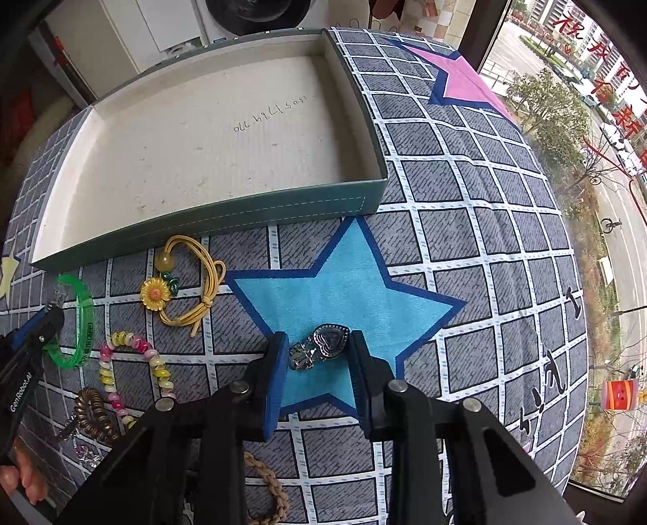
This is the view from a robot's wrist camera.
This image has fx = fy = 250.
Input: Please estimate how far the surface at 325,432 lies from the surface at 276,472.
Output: The distance is about 1.7 inches.
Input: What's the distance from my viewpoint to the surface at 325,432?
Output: I'd estimate 4.8 inches.
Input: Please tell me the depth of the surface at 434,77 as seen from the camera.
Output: I'd estimate 8.5 inches.
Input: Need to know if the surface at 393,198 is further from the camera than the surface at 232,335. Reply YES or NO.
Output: YES
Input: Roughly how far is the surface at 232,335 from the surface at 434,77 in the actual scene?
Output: About 13.0 inches, straight-line.
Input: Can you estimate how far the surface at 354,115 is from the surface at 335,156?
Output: That's roughly 1.6 inches.
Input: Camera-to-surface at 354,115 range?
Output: It's 6.7 inches away.
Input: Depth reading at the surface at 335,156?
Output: 6.6 inches, roughly.
